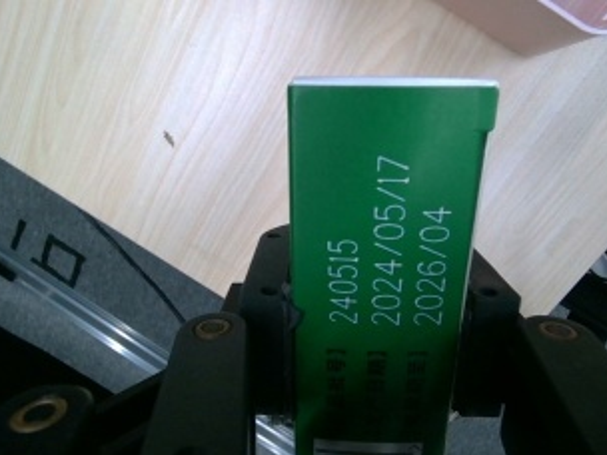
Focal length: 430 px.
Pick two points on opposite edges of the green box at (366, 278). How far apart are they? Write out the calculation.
Physical size ≈ 3.0 cm
Opposite edges: (292, 278), (466, 278)
Size in the image = 466 − 292 = 174 px
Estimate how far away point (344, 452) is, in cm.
8.7
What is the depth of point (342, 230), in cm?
7.3
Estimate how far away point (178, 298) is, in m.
1.17
